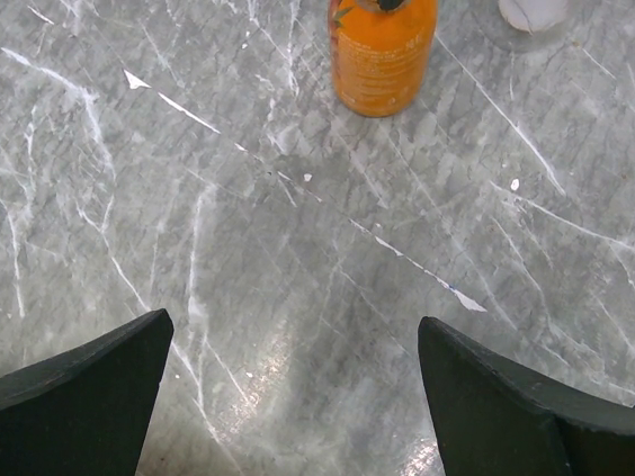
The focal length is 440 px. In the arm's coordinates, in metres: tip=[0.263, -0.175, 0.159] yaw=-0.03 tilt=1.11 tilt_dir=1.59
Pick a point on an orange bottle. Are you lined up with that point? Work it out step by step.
Orange bottle: at (381, 38)
Spot straight below the gripper: (327, 348)
Error right in the picture ≈ 0.037 m
Error up in the picture ≈ 0.163 m
Picture right, in the arm's axes = (cos(yaw), sin(yaw)) = (cos(-0.03), sin(-0.03)) = (1.000, -0.030)
Picture up, in the arm's axes = (-sin(yaw), cos(yaw)) = (0.030, 1.000)
Move = error right × picture right + error up × picture up = 0.037 × (1.000, -0.030) + 0.163 × (0.030, 1.000) = (0.042, 0.162) m
Target = tip + move = (0.263, -0.175) + (0.042, 0.162) = (0.305, -0.013) m
Distance to move = √(0.042² + 0.162²) = 0.167 m
Lined up (within 0.02 m)? 0.167 ≥ 0.02, so no
